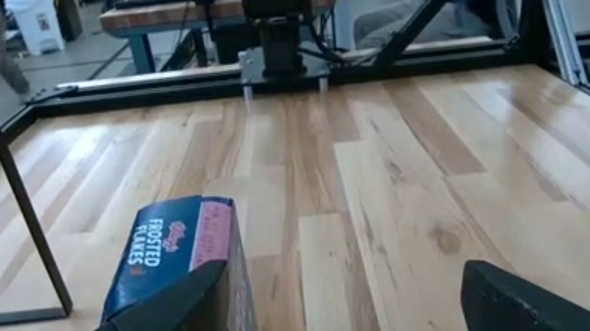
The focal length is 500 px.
Estimate how far the spot at column 483, row 174 lies from the spot at column 513, row 175 in the physical scene. Measure in millimeters.
=> 25
How far is the spot at column 65, row 40 located from the spot at column 160, row 147 (millimeters)?
=> 4793
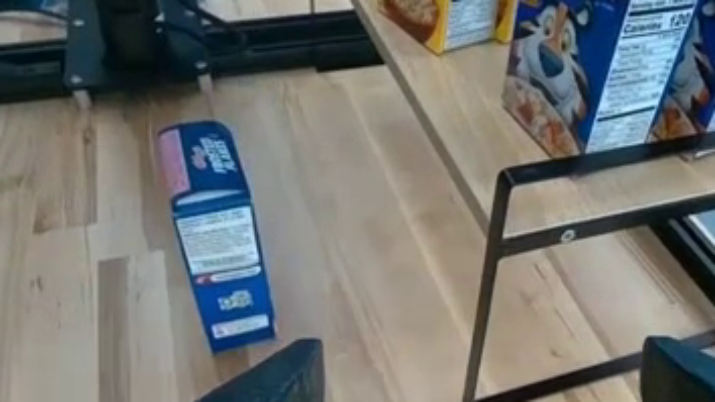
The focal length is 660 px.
Estimate how far the spot at column 619, row 376 lies from the spot at column 207, row 388 in the physical scene. Measure in millimeters.
=> 258
How far is the spot at column 645, row 186 located from the spot at column 697, row 154 (millimeters)?
=> 41
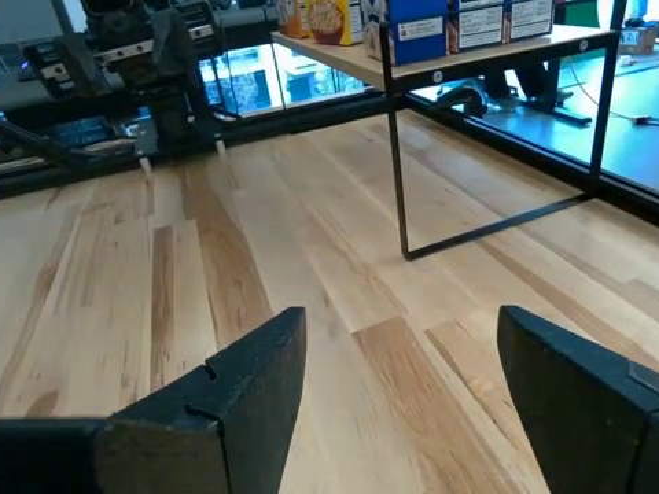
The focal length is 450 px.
Estimate how far the spot at column 383, row 361 lies from the spot at column 312, row 424 in the physical scene. Measure in millimeters.
=> 60
How far is the spot at column 500, row 133 located from the spot at column 505, row 415 (millimeters)?
=> 400
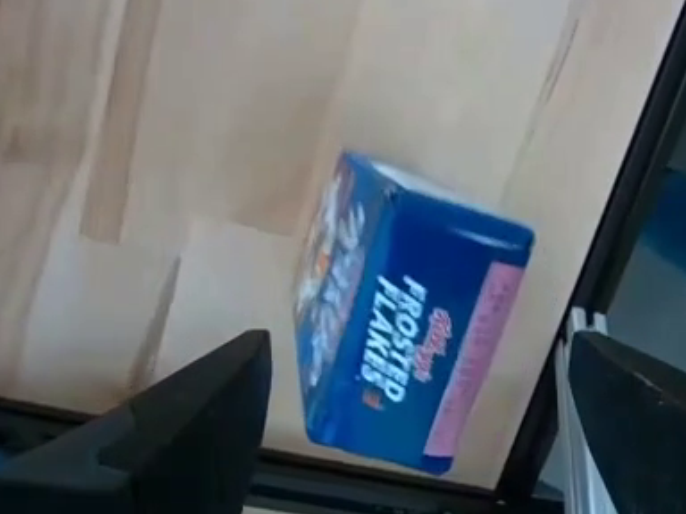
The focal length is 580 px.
Estimate how far the spot at column 361, row 182 lies from the spot at column 250, row 245 in the physical scene. Measure in millimeters.
=> 98
How far is the spot at column 299, row 211 located from the spot at column 215, row 397 (millimeters)?
=> 187
